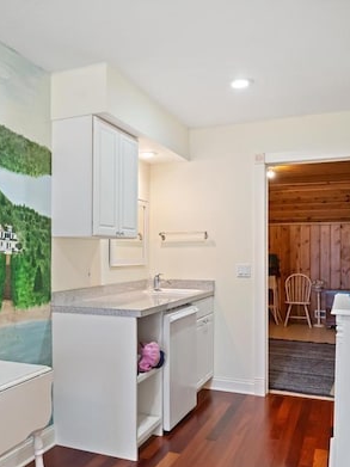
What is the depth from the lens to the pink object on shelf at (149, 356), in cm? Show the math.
Edge pixels: (149, 342), (149, 371)
Actual size across the line of sight ≈ 18.8 cm
Size in the image = 371 − 342 = 29 px
Focal length ≈ 460 px
Distance = focal length × actual size / size in the image = 460 × 18.8 / 29 = 298.2 cm
